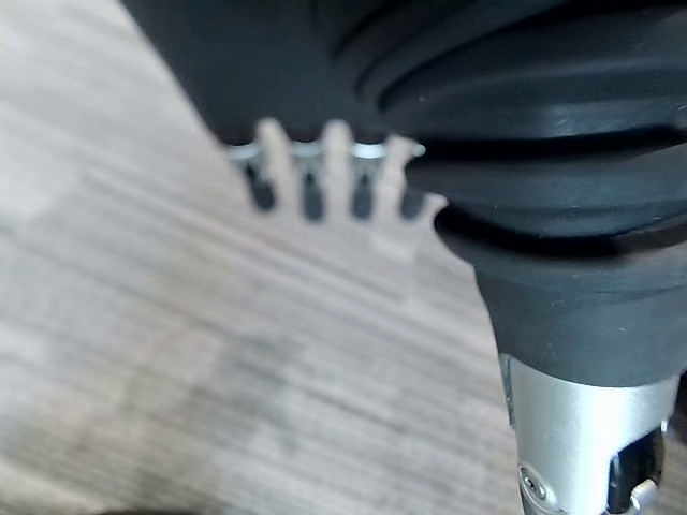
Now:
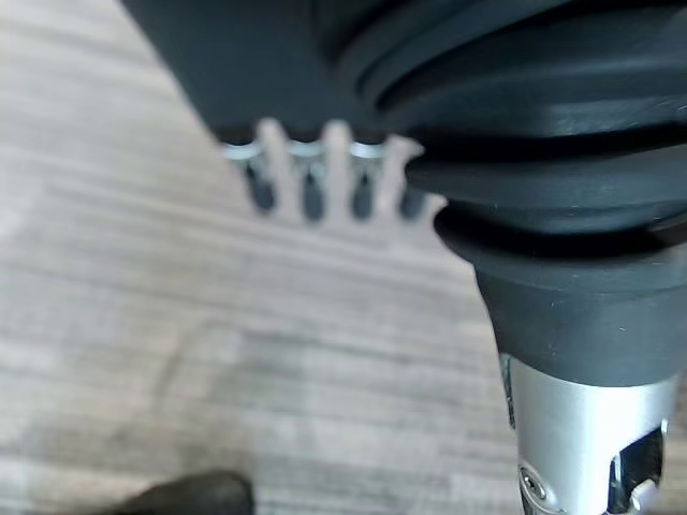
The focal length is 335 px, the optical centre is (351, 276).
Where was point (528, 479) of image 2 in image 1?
on the gripper
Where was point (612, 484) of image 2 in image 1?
on the gripper
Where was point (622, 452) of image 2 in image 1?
on the gripper
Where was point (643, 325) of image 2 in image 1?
on the gripper
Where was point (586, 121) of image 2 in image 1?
on the gripper
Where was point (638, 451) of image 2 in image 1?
on the gripper
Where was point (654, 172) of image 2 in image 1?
on the gripper
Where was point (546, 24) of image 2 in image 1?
on the gripper
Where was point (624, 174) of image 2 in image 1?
on the gripper
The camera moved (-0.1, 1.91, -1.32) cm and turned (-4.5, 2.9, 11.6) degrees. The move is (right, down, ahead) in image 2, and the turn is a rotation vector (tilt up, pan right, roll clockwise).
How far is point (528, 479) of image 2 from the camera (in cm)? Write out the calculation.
Match in image 1: it moves with the camera, so can't triangulate
Depth ≈ 11.0 cm
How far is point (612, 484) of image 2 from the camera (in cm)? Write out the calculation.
Match in image 1: it moves with the camera, so can't triangulate
Depth ≈ 9.4 cm
